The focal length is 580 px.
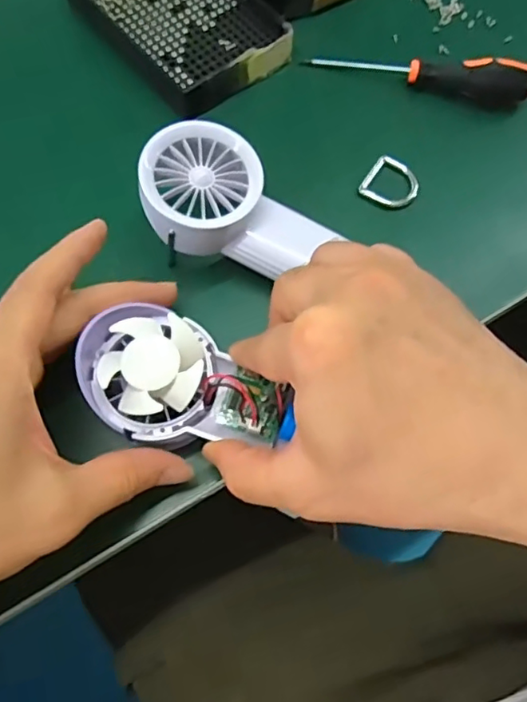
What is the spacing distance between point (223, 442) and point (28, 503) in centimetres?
8.3

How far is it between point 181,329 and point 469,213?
0.235 m

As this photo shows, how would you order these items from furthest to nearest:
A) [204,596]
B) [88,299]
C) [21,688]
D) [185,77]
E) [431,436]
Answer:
[21,688] → [204,596] → [185,77] → [88,299] → [431,436]

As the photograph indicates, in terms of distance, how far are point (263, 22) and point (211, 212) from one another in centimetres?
16.9

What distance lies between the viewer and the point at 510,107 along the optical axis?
1.266 feet

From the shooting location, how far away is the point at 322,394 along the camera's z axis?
0.190 metres

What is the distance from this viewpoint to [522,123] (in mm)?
384

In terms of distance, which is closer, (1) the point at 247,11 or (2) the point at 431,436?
(2) the point at 431,436

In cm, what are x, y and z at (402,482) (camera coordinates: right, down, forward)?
(4.5, 4.3, 18.9)

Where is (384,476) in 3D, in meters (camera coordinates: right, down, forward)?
(0.040, 0.041, 0.190)

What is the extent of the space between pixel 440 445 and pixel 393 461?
0.016 m

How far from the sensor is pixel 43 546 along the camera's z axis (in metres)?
0.221

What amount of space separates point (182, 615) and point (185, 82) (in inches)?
13.87

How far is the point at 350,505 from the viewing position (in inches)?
7.93

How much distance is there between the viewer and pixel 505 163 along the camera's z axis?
0.384 meters

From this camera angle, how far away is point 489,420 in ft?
0.609

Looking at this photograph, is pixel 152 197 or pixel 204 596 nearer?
pixel 152 197

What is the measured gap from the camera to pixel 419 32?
401mm

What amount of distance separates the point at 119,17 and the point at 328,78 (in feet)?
0.470

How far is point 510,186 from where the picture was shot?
38.3 centimetres

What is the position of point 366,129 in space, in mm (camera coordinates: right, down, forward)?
(70, -149, 386)

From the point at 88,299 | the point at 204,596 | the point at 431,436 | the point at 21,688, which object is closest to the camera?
the point at 431,436
